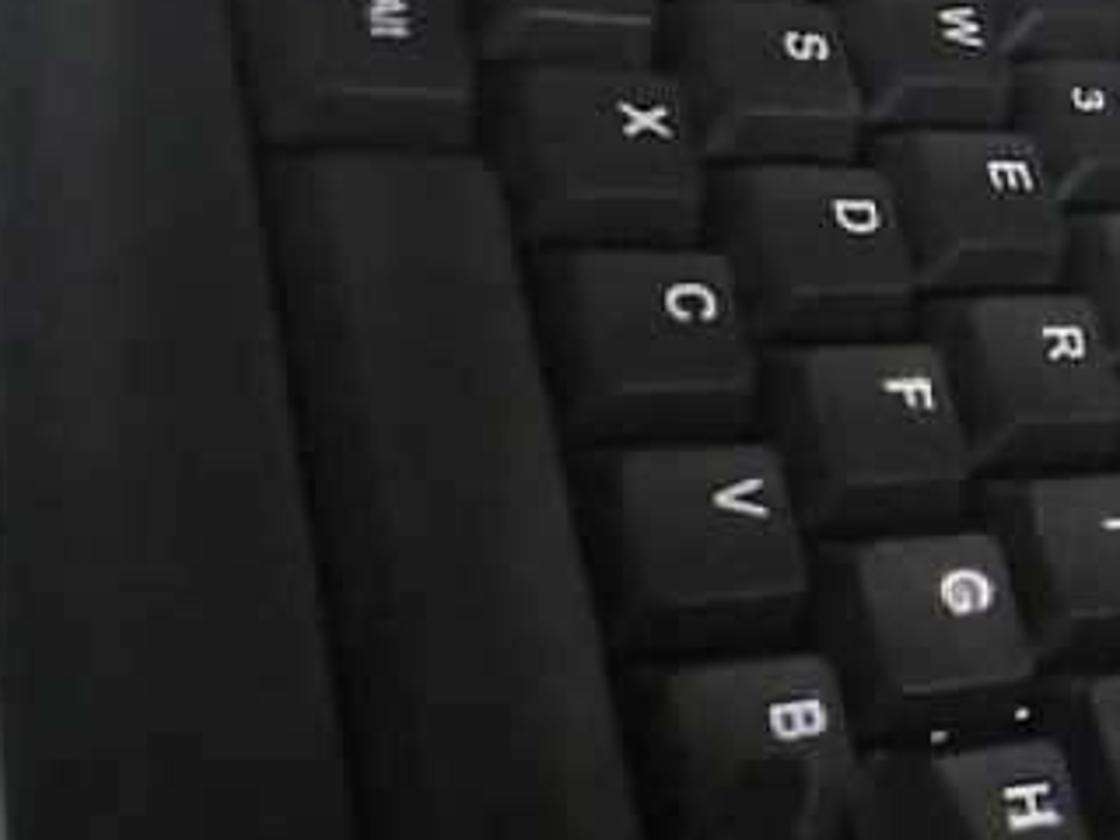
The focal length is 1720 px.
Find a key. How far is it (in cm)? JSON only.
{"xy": [355, 54], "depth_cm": 14.5}
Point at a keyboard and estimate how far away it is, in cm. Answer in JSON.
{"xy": [691, 250], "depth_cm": 15.4}
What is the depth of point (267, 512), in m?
0.128
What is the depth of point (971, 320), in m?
0.160
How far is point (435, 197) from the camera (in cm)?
14.2
